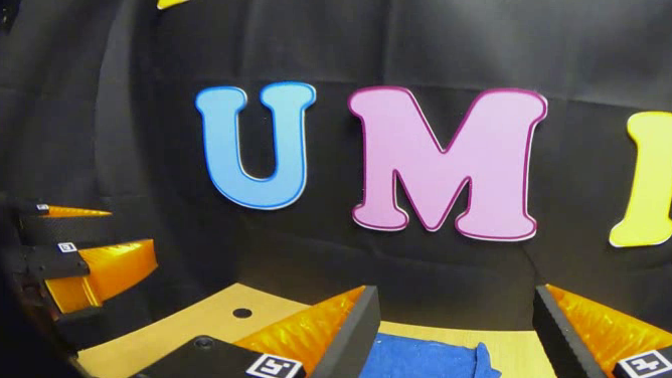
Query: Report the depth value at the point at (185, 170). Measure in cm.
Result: 82.6cm.
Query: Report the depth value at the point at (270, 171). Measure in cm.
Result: 72.6cm.
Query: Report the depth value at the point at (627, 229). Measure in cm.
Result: 42.5cm.
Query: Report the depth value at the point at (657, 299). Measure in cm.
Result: 42.6cm.
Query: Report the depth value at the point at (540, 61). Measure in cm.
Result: 42.4cm.
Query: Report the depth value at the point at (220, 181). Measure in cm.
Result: 77.7cm.
